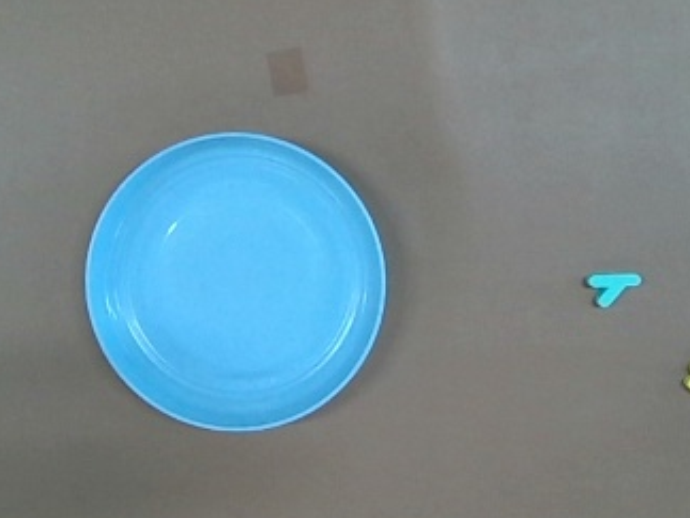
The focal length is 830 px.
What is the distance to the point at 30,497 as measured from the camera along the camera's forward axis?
1.910ft

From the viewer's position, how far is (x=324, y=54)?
1.824 feet

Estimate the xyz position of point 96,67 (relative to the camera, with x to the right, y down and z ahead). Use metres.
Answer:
(-0.169, -0.131, 0.558)

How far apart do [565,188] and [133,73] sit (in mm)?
304

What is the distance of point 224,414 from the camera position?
559 millimetres

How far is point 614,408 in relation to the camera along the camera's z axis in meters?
0.573

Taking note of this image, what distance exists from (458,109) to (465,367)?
0.176m

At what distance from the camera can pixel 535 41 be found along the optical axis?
1.817ft

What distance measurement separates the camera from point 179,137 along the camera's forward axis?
1.842ft

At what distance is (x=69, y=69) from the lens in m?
0.559

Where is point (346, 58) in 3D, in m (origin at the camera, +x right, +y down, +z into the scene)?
(0.001, -0.135, 0.556)

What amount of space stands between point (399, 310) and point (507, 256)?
83mm

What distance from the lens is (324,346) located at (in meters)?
0.563

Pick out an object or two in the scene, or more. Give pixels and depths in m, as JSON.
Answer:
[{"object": "blue plate", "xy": [235, 282], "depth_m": 0.564}]

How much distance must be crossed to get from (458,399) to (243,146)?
0.227m
